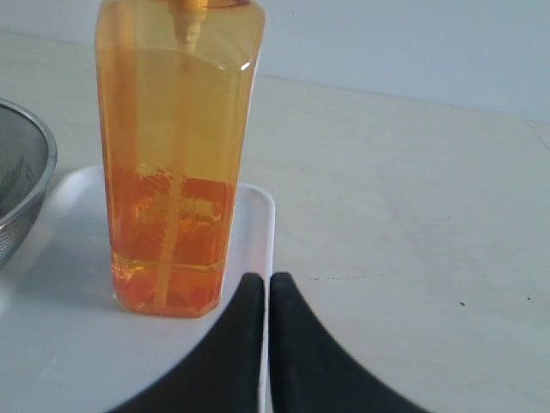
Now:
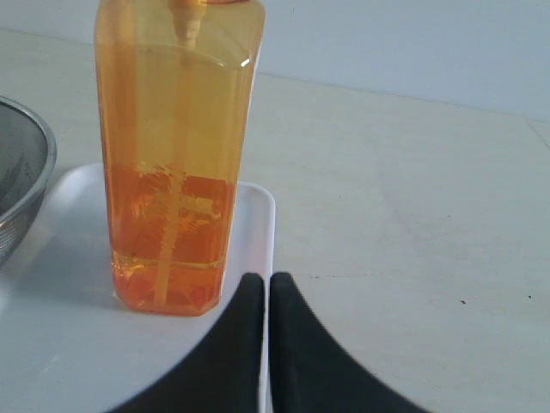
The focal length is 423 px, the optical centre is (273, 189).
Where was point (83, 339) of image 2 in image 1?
[83, 341]
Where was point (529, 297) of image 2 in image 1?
[528, 299]
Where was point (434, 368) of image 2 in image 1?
[433, 370]
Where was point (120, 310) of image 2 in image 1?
[120, 312]
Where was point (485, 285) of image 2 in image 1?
[484, 287]
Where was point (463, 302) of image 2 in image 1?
[462, 304]
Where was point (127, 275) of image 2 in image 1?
[127, 277]
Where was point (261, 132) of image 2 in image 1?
[261, 134]
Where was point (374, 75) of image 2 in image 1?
[373, 78]
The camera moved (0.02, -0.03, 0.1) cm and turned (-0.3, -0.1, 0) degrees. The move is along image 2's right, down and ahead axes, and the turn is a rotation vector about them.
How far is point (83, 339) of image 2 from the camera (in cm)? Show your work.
Match in image 1: (83, 341)
Lens distortion: small
Without the rotation = (83, 341) rotated by (0.3, 0.1, 0) degrees = (84, 338)
Disparity in x = 84 - 83 = 1 px, too small to triangulate
Depth by eye ≈ 29.3 cm
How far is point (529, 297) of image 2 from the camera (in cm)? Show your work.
Match in image 1: (528, 299)
Lens distortion: small
Without the rotation = (528, 299) rotated by (0.3, 0.1, 0) degrees = (529, 297)
Disparity in x = 529 - 529 = 0 px, too small to triangulate
Depth by eye ≈ 38.2 cm
